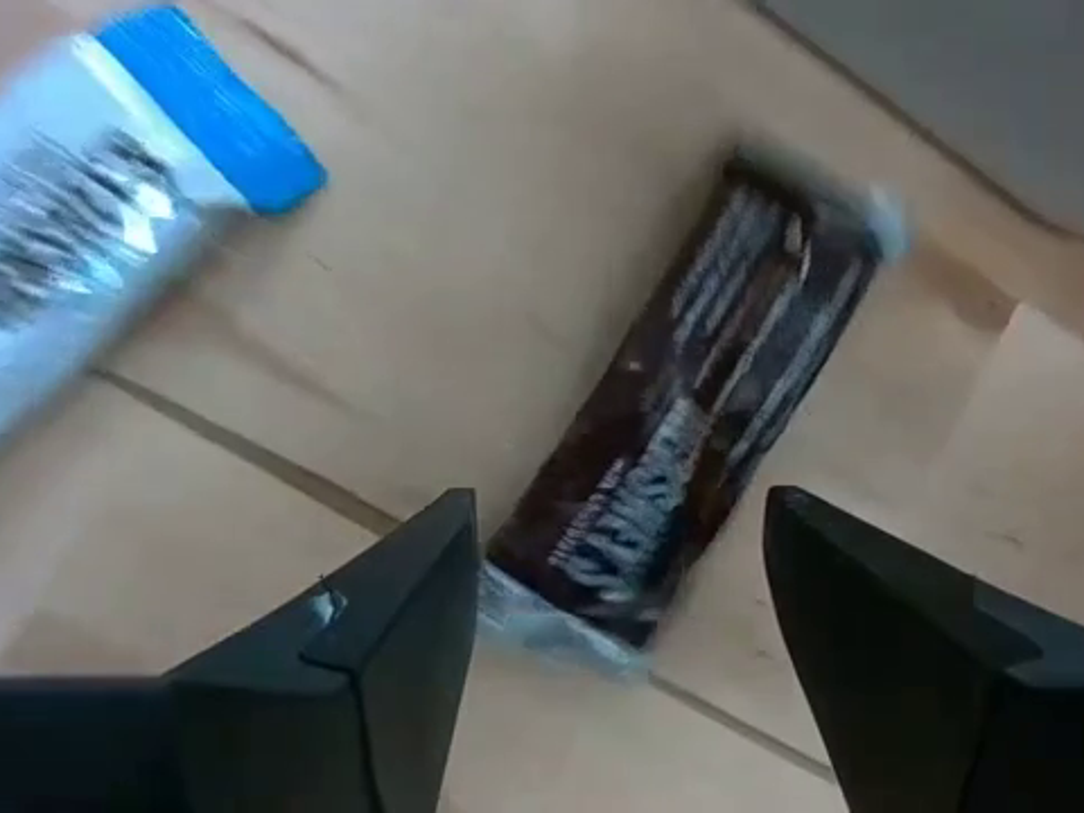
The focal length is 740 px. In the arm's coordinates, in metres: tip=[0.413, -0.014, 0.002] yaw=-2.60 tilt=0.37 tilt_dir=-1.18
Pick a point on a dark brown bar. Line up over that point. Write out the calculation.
Dark brown bar: pixel (714, 407)
Where the gripper would land: (643, 528)
Gap right in the picture ≈ 0.011 m
Gap up in the picture ≈ 0.018 m
Picture right, in the arm's axes = (cos(yaw), sin(yaw)) = (cos(-2.60), sin(-2.60)) = (-0.857, -0.516)
Picture up, in the arm's axes = (-sin(yaw), cos(yaw)) = (0.516, -0.857)
Move = gap right × picture right + gap up × picture up = 0.011 × (-0.857, -0.516) + 0.018 × (0.516, -0.857) = (0.000, -0.021) m
Goal = tip + move = (0.413, -0.014) + (0.000, -0.021) = (0.413, -0.035) m
Length of the move = √(0.000² + (-0.021)²) = 0.021 m
Lined up before moving (within 0.02 m)? 0.021 ≥ 0.02, so no
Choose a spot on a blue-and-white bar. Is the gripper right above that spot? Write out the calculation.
Blue-and-white bar: pixel (44, 215)
Where the gripper would land: (643, 528)
Gap right in the picture ≈ -0.081 m
Gap up in the picture ≈ 0.043 m
Picture right, in the arm's axes = (cos(yaw), sin(yaw)) = (cos(-2.60), sin(-2.60)) = (-0.857, -0.516)
Picture up, in the arm's axes = (-sin(yaw), cos(yaw)) = (0.516, -0.857)
Move = gap right × picture right + gap up × picture up = -0.081 × (-0.857, -0.516) + 0.043 × (0.516, -0.857) = (0.092, 0.005) m
Goal = tip + move = (0.413, -0.014) + (0.092, 0.005) = (0.505, -0.009) m
Length of the move = √(0.092² + 0.005²) = 0.092 m
Lined up (within 0.02 m)? 0.092 ≥ 0.02, so no
